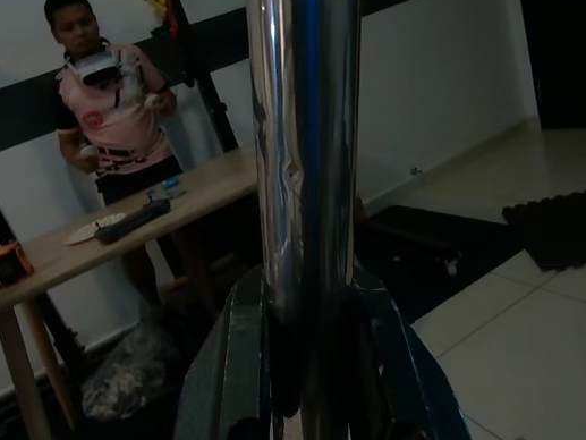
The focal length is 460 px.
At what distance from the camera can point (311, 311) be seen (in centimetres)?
8.1

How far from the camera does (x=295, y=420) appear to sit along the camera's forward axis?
8.3 cm

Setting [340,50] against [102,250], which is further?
[102,250]

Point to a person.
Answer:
(110, 98)

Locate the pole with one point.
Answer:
(298, 178)

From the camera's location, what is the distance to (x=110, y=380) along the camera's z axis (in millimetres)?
1483

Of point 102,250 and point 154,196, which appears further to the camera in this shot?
point 154,196

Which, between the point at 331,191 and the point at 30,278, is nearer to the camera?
the point at 331,191

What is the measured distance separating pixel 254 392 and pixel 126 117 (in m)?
1.71

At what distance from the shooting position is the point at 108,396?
1.45 m

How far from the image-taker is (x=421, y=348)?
7.6 centimetres

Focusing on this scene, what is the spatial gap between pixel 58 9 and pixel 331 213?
1.72 meters

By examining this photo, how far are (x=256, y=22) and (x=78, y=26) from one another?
168.1cm

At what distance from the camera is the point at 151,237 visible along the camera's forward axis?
3.220 feet

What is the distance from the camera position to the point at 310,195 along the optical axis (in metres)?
0.08

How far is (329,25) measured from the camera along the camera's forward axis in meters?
0.07

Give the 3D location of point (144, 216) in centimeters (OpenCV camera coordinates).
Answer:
(-34.2, -0.8, 102.8)

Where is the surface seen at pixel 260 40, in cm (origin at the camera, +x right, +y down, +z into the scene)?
(-0.5, -2.8, 7.1)

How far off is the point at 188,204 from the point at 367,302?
3.364 feet
